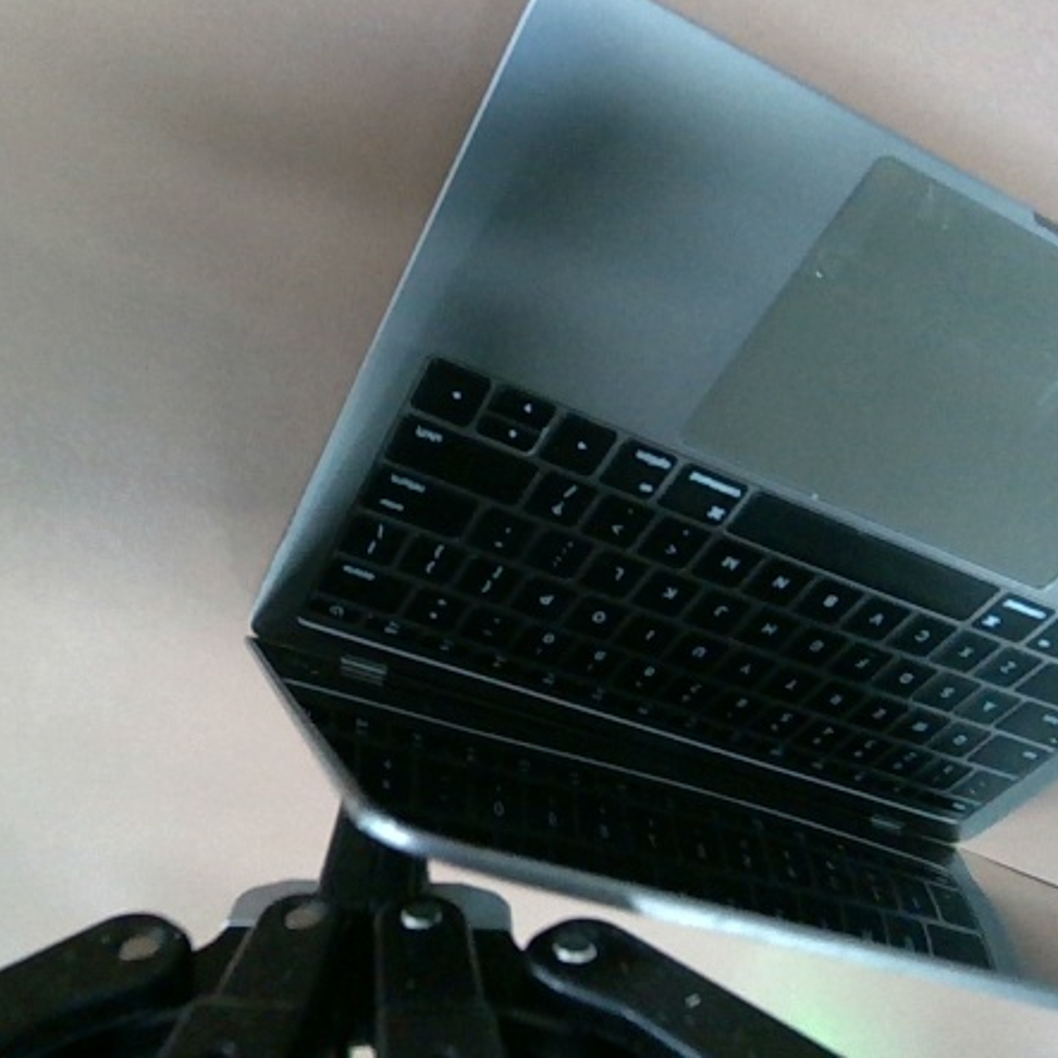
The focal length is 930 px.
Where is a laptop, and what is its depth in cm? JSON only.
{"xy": [746, 526], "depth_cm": 27.0}
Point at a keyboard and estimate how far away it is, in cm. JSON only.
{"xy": [526, 545], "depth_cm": 27.4}
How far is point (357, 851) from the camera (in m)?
0.138
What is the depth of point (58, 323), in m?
0.236
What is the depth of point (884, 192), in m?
0.210
